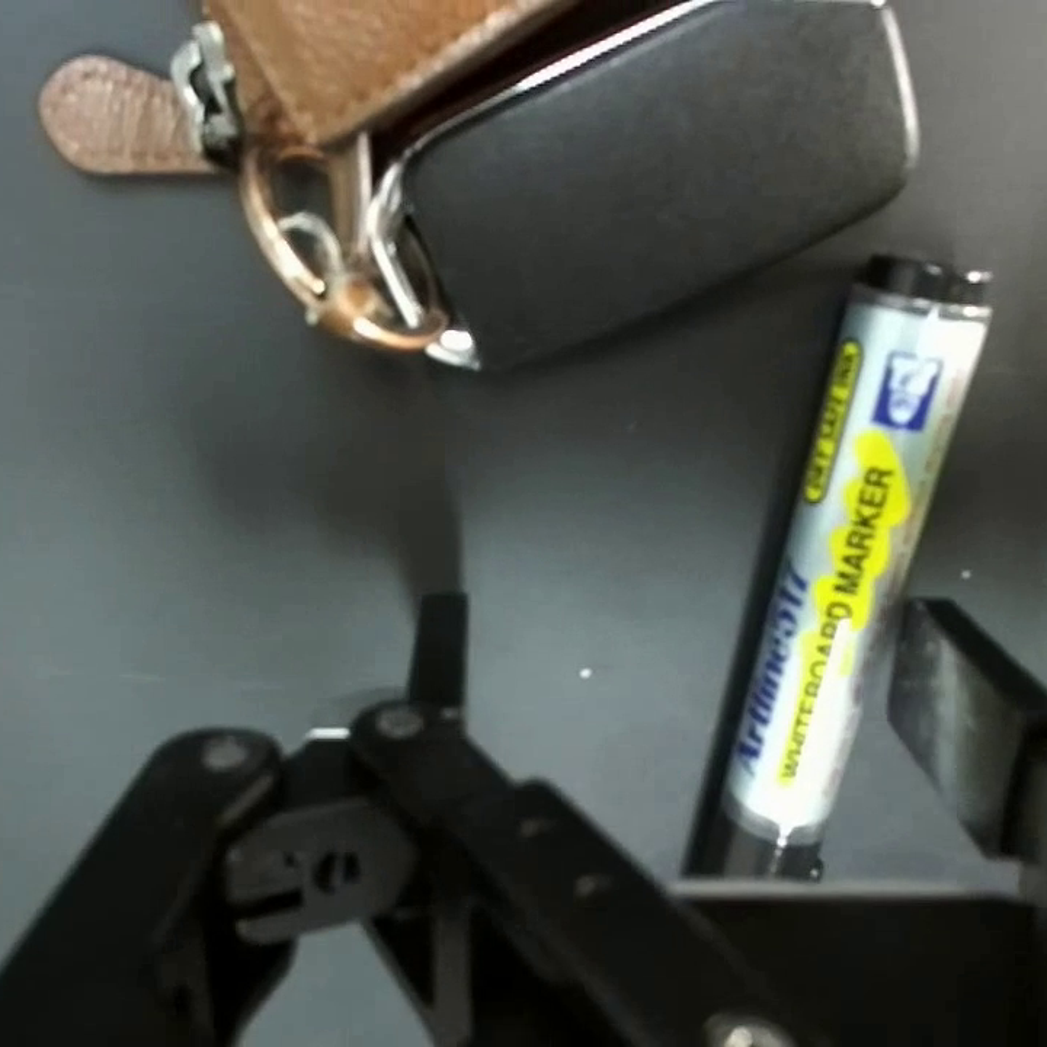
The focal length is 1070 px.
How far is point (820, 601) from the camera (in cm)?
16.0
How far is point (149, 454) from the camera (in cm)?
16.7
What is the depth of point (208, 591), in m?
0.176
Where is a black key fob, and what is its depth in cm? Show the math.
Location: (707, 135)
Endpoints: (427, 262), (902, 54)
Size in pixels = sqrt((902 - 427)^2 + (262 - 54)^2) = 519 px
Real size: about 6.6 cm
Distance = focal length * real size / size in pixels = 1070 * 6.6 / 519 = 13.6 cm
